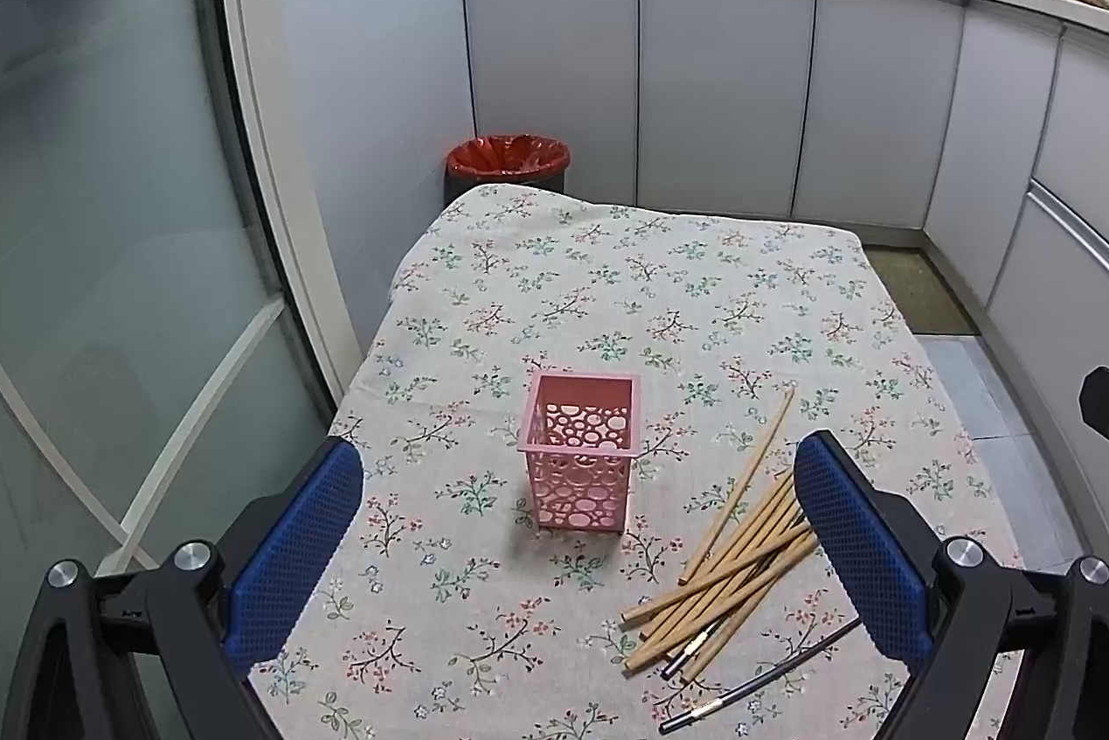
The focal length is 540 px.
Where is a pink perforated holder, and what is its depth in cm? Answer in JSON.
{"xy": [581, 430], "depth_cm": 41.3}
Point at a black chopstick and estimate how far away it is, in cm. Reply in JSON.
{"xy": [790, 663], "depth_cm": 27.3}
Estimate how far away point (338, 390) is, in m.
0.504
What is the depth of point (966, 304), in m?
1.064
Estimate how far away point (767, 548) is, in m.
0.345
